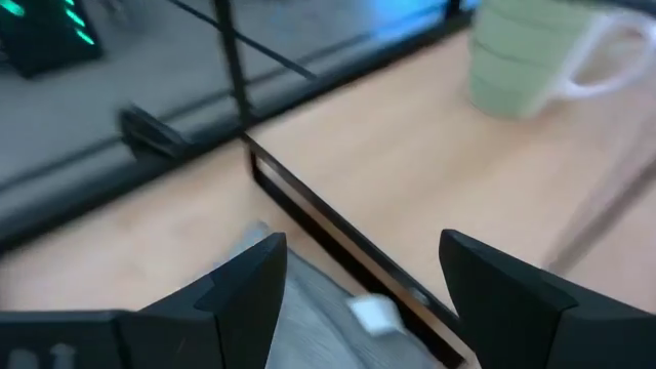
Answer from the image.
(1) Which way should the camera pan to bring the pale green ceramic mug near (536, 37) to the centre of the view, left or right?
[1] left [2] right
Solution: 2
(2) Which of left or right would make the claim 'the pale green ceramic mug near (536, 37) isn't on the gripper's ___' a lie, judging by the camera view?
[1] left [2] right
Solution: 2
